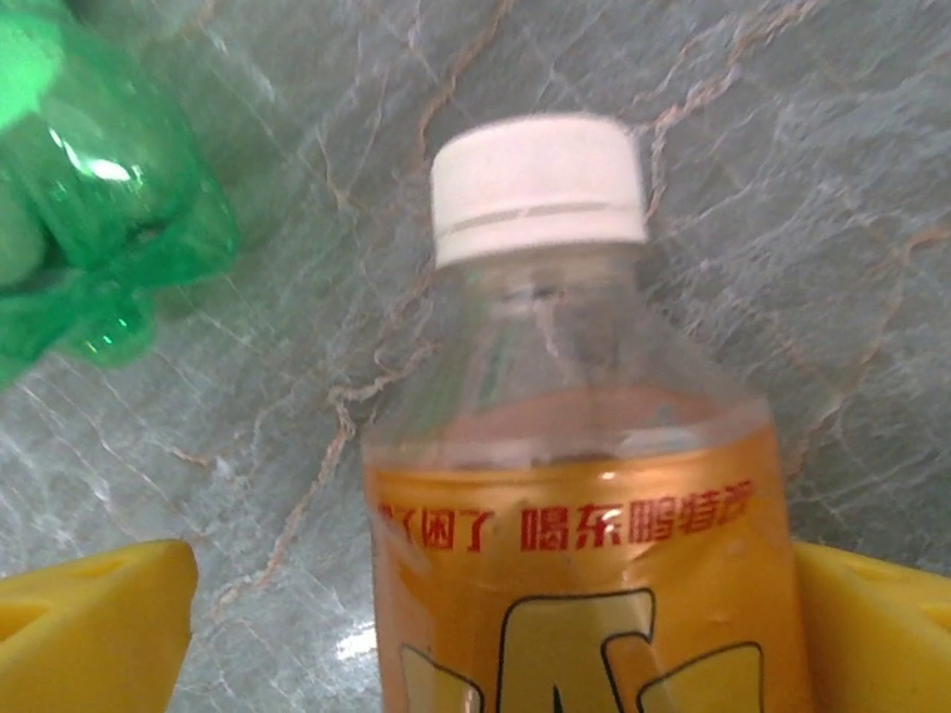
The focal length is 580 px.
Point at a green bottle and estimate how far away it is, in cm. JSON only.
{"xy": [89, 193], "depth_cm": 8.8}
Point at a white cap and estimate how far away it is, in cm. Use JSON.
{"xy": [538, 186], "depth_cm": 8.5}
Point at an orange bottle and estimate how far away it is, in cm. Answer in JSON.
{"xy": [580, 505], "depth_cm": 6.5}
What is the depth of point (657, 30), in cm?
10.7
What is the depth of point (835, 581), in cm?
7.7
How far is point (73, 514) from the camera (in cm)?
14.4
